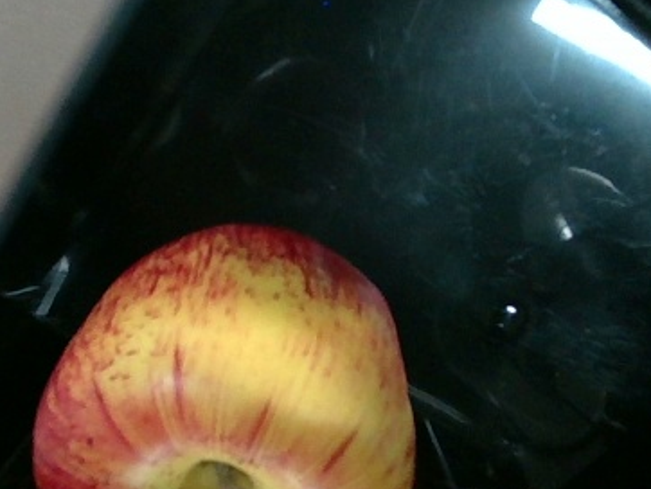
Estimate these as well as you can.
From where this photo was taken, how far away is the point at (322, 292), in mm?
126 mm

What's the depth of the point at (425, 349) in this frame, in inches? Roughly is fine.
11 in

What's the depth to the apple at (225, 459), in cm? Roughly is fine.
12 cm

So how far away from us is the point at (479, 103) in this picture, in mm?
233 mm

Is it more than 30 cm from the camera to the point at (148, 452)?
No

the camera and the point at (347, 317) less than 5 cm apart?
No

